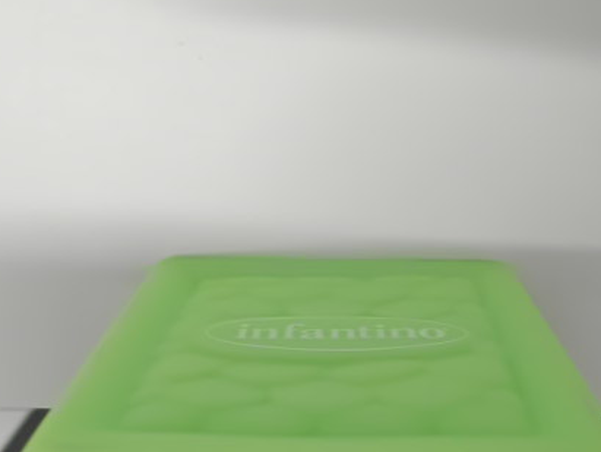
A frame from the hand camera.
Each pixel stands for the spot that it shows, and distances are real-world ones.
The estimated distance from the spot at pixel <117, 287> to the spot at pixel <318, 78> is 4.5 cm.
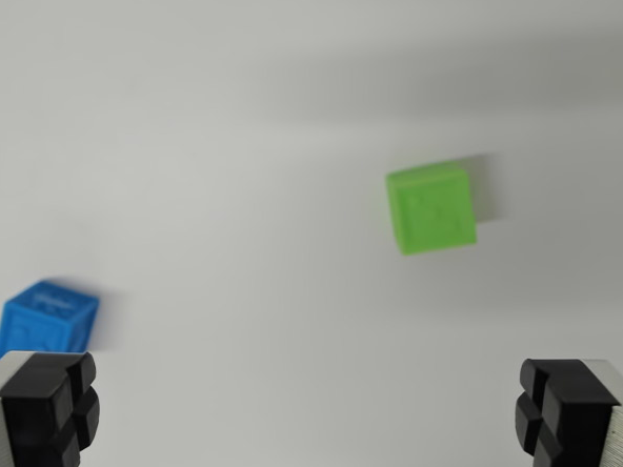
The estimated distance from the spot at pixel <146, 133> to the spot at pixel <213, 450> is 29.0 cm.
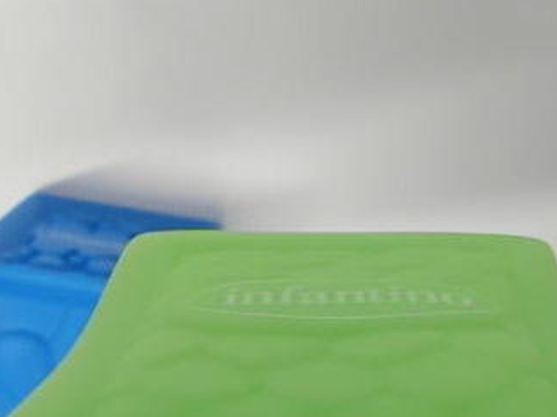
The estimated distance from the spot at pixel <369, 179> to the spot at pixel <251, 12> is 5.5 cm.
